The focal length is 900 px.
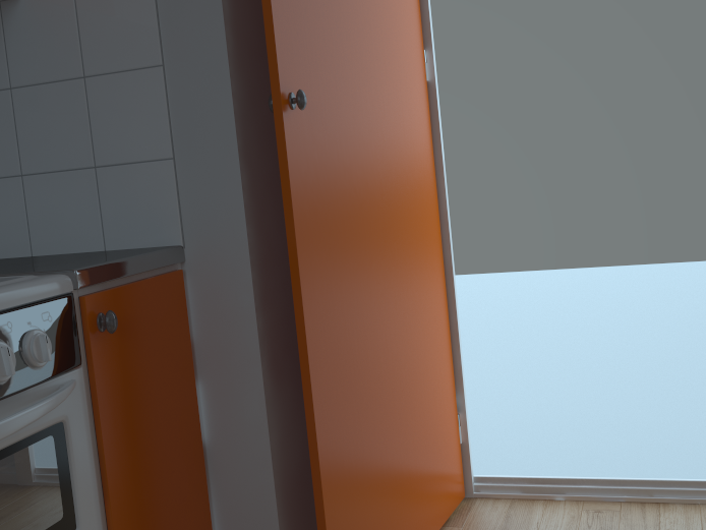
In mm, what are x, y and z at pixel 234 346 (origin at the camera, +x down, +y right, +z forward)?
(164, -240, 1827)

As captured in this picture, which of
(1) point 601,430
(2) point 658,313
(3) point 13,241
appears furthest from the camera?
(2) point 658,313

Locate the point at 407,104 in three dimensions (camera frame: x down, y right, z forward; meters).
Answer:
(-0.42, 0.14, 2.34)

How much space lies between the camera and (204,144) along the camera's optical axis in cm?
179

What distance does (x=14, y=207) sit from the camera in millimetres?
1948

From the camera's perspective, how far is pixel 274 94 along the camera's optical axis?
5.62ft

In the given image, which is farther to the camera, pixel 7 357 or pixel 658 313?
pixel 658 313

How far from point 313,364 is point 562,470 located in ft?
14.7

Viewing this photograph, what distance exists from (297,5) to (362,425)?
2.96 ft

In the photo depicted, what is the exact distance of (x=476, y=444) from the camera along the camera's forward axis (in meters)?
6.59

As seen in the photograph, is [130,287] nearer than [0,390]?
No

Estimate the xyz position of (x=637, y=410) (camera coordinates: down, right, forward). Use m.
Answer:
(1.12, 2.19, 7.02)

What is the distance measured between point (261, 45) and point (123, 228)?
1.59ft

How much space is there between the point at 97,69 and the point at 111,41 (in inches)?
2.6

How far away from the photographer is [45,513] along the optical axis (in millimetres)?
1395

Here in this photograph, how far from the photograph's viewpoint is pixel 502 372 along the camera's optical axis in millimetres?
8636

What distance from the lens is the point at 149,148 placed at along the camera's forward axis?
1.82 m

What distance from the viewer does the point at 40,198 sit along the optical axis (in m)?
1.92

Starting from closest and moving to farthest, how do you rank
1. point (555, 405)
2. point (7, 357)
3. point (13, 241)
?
point (7, 357) → point (13, 241) → point (555, 405)

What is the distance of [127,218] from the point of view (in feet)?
6.11

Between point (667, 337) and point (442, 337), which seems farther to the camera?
point (667, 337)

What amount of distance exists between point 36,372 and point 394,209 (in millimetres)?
1078

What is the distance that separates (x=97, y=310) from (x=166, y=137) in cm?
43
